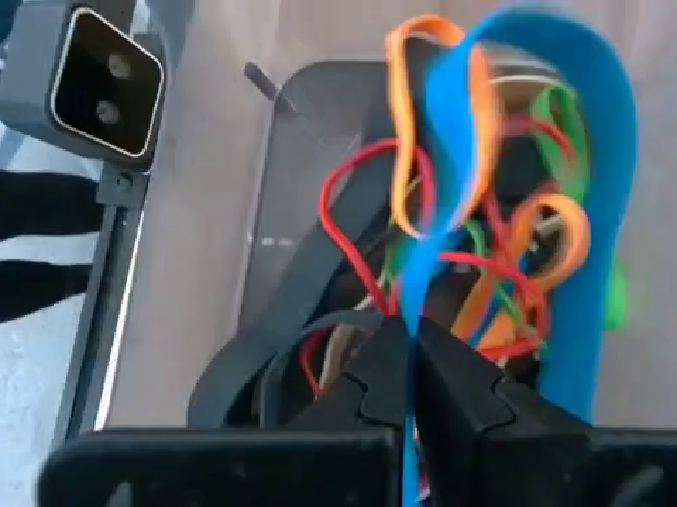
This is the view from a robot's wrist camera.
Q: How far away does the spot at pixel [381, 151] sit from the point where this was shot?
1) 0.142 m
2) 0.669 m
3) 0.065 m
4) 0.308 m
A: 1)
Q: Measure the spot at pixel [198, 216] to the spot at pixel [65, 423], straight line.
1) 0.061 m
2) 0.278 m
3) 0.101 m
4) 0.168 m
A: 3)
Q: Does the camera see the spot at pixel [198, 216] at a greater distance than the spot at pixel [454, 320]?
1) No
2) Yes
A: 2)
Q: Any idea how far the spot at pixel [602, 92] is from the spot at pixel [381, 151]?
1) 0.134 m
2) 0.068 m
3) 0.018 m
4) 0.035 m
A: 2)
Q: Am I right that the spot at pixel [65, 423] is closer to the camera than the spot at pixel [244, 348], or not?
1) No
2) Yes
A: 1)
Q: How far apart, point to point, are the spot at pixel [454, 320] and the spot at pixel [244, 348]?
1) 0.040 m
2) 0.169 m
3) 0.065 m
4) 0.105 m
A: 3)
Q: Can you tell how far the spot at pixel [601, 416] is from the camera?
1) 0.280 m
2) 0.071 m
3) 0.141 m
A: 3)
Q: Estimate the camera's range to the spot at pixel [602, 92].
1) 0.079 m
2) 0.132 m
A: 2)
